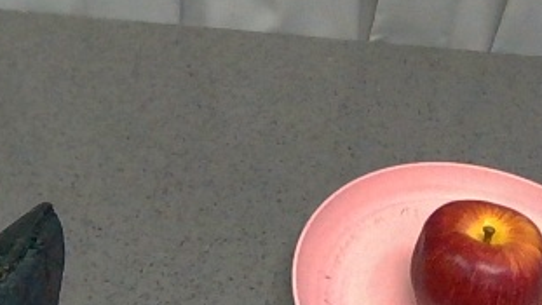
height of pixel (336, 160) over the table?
roughly 0.0cm
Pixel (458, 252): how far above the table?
roughly 7.6cm
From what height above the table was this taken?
roughly 34.8cm
